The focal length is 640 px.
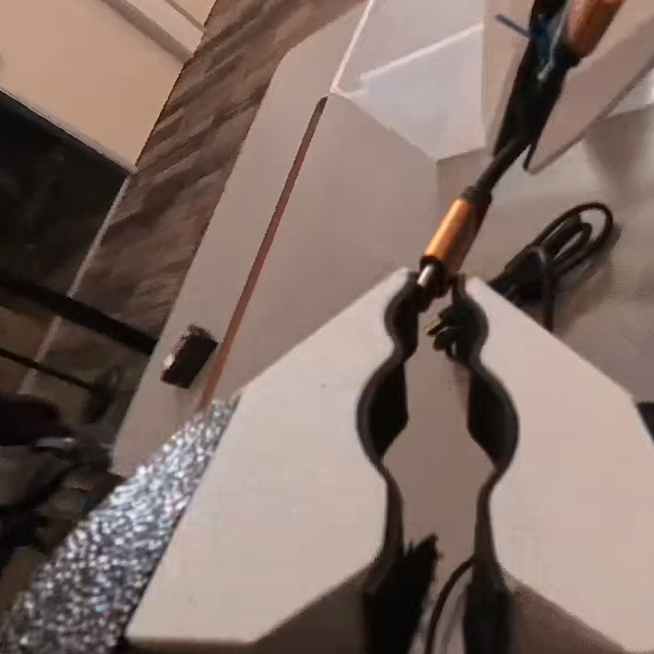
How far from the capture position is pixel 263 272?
66.8 cm

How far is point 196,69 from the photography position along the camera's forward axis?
4.380m

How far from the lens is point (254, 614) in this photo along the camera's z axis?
68 millimetres

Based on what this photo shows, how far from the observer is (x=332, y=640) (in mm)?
68

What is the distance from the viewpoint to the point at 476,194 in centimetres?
15.0

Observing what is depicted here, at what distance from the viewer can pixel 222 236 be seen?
79.6 centimetres
